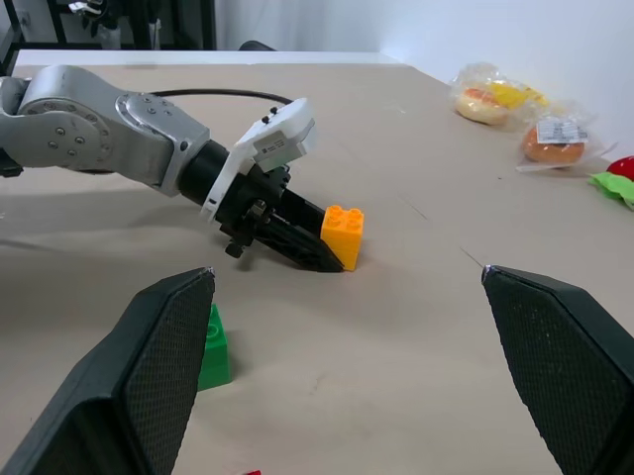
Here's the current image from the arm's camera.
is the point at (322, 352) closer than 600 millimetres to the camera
yes
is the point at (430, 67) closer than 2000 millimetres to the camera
yes
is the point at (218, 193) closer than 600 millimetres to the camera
yes
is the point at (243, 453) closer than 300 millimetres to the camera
yes
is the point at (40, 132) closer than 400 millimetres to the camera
yes
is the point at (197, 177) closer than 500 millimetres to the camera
yes
